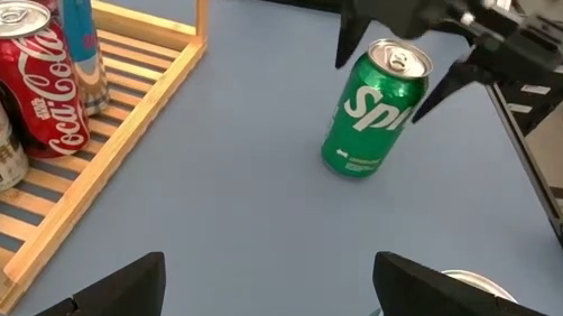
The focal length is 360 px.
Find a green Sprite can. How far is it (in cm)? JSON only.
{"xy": [386, 87], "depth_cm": 29.7}
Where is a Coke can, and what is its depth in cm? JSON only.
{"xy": [20, 40], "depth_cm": 25.9}
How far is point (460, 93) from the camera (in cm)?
49.6
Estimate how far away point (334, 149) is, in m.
0.368
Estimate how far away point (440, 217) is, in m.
0.363
